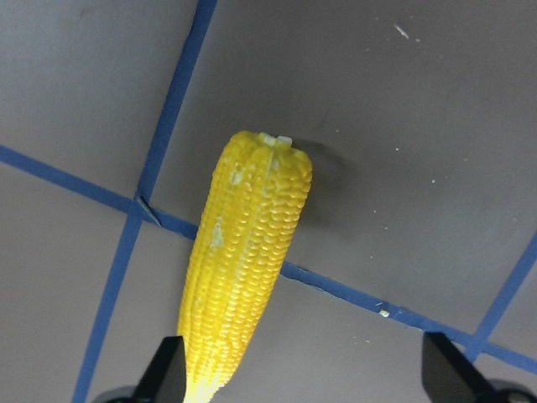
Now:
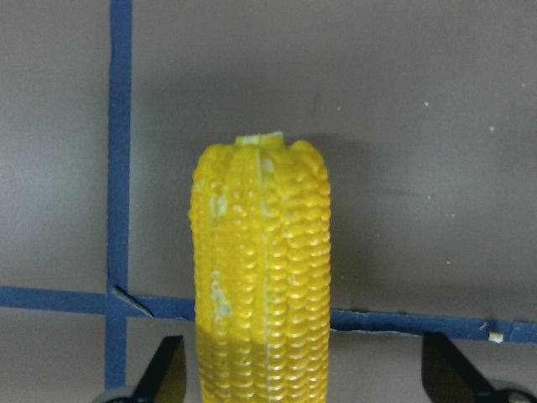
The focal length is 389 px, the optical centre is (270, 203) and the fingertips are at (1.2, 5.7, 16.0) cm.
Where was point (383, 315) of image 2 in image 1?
[316, 276]
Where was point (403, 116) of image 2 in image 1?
[378, 151]
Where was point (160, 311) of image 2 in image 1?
[167, 224]
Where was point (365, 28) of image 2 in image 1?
[375, 81]
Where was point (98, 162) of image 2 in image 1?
[155, 105]
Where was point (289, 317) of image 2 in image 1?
[256, 259]
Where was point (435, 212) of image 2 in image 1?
[375, 222]
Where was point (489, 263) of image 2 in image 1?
[398, 266]
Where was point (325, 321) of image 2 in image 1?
[277, 268]
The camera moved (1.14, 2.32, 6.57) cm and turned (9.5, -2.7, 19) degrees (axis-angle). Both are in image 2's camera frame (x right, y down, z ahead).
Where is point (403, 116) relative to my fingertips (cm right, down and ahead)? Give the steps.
Same point in image 1: (378, 151)
Lens distortion: small
Without the rotation = (378, 151) rotated by (-9.5, 2.7, -19) degrees = (384, 179)
Disparity in y = 179 - 116 = 63 px
Pixels from centre = 179 - 203 = -24 px
Depth = (focal length · move down - pixels from centre · move ahead) / disparity = (389 · 2.32 - (-24) · 6.57) / 63 = (902.48 - (-157.68)) / 63 = 1060.16 / 63 = 16.8 cm
Right of the camera = (x - centre x) · depth / focal length = (403 - 270) · 16.8 / 389 = 5.7 cm
Down from the camera = (y - centre y) · depth / focal length = (116 - 203) · 16.8 / 389 = -3.8 cm
From the fingertips = (right, down, depth) - fingertips = (5.7, -3.8, 16.8) - (1.2, 5.7, 16.0) = (4.5, -9.5, 0.8) cm
Between the fingers? no
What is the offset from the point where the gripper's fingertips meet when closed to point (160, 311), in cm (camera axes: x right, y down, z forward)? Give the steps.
Same point in image 1: (167, 224)
Lens distortion: small
Without the rotation = (167, 224) rotated by (-9.5, 2.7, -19) degrees = (207, 319)
Disparity in x = 207 - 160 = 47 px
Pixels from centre = 207 - 270 = -63 px
Depth = (focal length · move right - pixels from centre · move ahead) / disparity = (389 · 1.14 - (-63) · 6.57) / 47 = (443.46 - (-413.91)) / 47 = 857.37 / 47 = 18.2 cm
Right of the camera = (x - centre x) · depth / focal length = (160 - 270) · 18.2 / 389 = -5.1 cm
Down from the camera = (y - centre y) · depth / focal length = (311 - 203) · 18.2 / 389 = 5.1 cm
From the fingertips = (right, down, depth) - fingertips = (-5.1, 5.1, 18.2) - (1.2, 5.7, 16.0) = (-6.3, -0.6, 2.2) cm
Between the fingers? no
